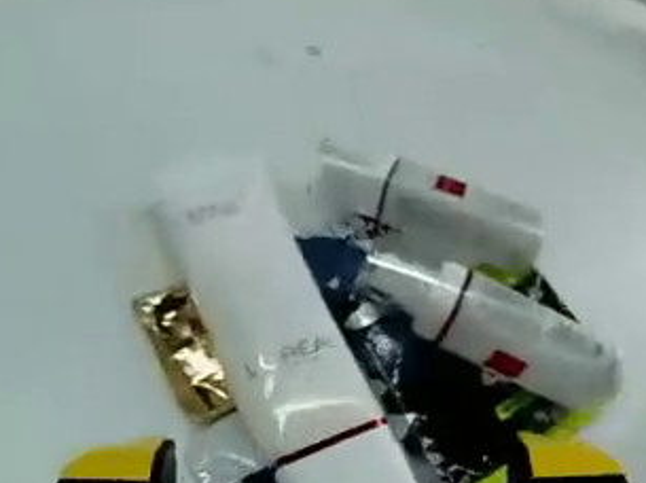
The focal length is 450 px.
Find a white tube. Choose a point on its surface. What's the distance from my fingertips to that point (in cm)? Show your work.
Where the fingertips would meet: at (320, 425), depth ≈ 12.4 cm
White tube: at (308, 403), depth ≈ 13.8 cm
Ahead = object depth − fingertip depth = 13.8 − 12.4 = 1.4 cm
Right of the fingertips ≈ -0.4 cm
Down from the fingertips ≈ -0.2 cm
Distance = √(ahead² + right² + down²) = √(1.4² + (-0.4)² + (-0.2)²) = 1.5 cm
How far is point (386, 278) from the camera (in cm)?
17.9
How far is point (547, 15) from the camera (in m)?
0.574
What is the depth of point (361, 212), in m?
0.224
